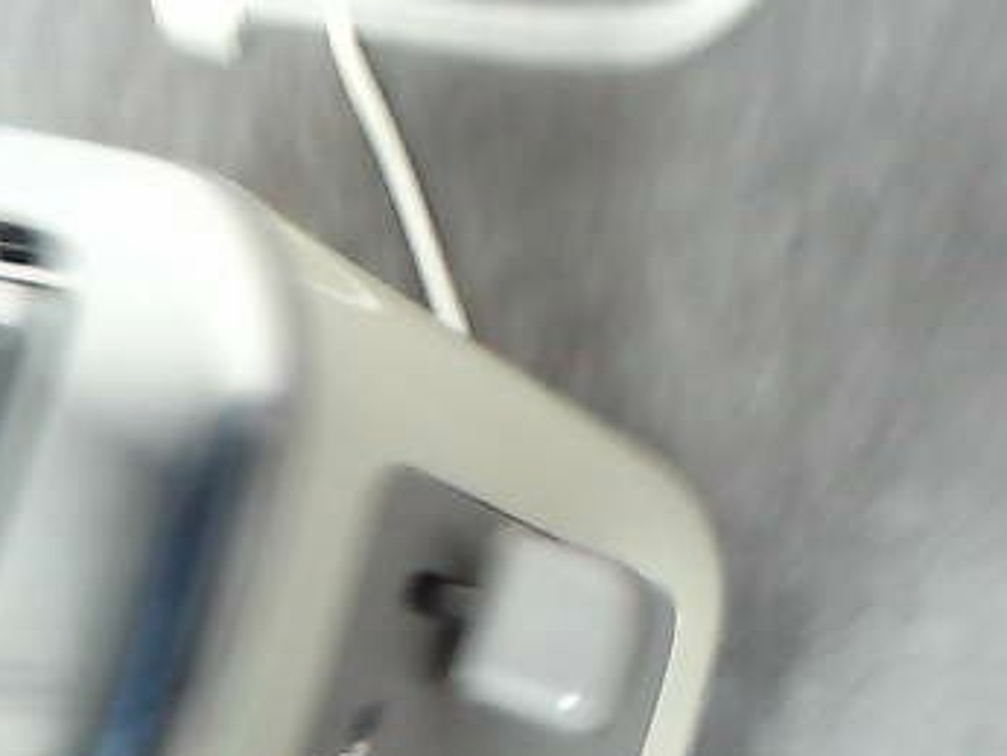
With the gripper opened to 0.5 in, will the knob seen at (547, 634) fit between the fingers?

no

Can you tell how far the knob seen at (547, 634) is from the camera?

Maybe 194 mm.

